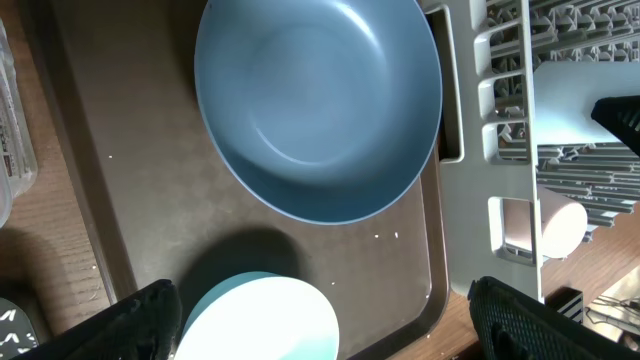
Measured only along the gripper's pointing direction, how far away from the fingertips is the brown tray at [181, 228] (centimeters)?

The brown tray at [181, 228]: 12.4 cm.

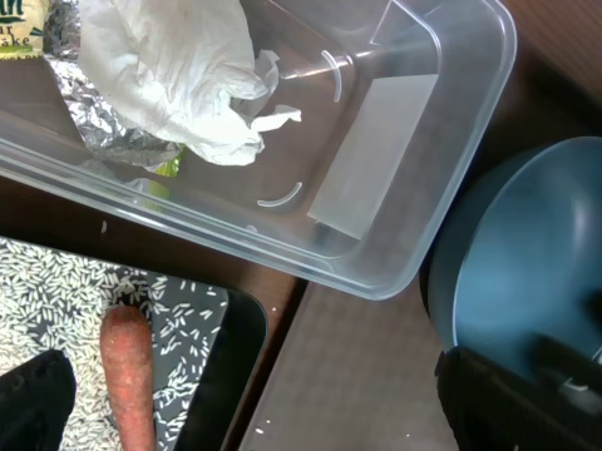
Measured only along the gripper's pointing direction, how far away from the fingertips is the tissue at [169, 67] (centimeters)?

The tissue at [169, 67]: 9.4 cm.

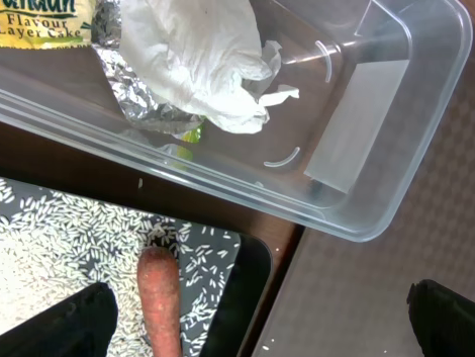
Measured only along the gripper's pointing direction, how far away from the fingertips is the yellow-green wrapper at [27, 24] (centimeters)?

The yellow-green wrapper at [27, 24]: 11.9 cm.

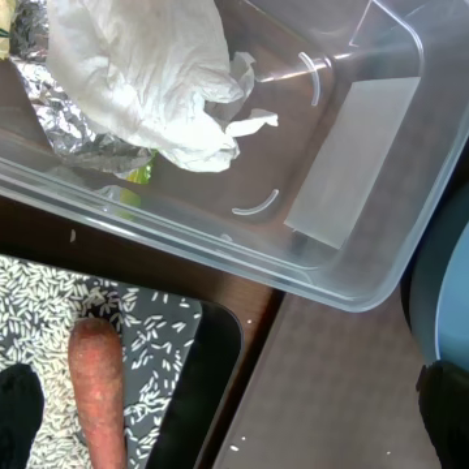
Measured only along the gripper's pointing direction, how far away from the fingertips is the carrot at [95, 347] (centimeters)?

The carrot at [95, 347]: 9.4 cm.

